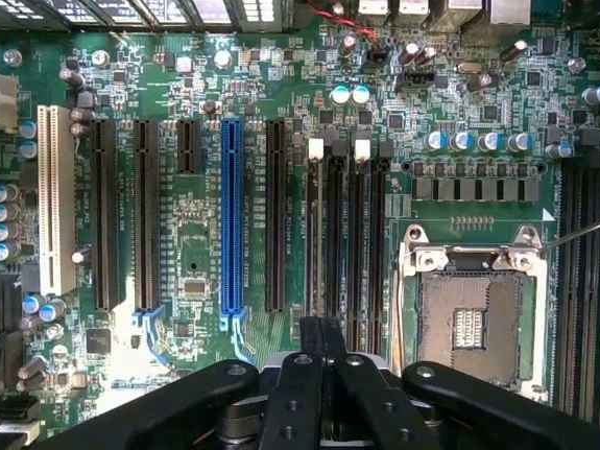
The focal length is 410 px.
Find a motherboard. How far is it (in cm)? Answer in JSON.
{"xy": [237, 186], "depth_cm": 19.2}
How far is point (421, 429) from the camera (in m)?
0.075
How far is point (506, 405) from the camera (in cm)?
8.8
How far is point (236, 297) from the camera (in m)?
0.194
